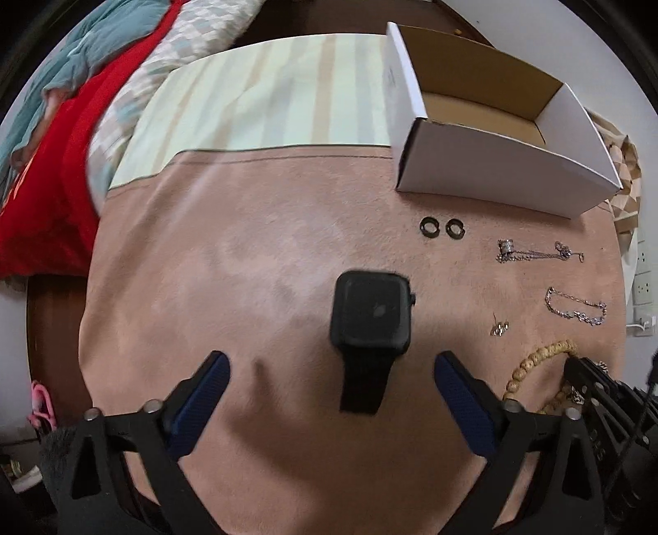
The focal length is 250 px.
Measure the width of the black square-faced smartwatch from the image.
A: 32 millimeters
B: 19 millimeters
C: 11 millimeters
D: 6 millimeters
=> A: 32 millimeters
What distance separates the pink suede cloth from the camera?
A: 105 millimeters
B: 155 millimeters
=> B: 155 millimeters
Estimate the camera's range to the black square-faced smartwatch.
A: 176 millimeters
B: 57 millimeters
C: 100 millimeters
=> C: 100 millimeters
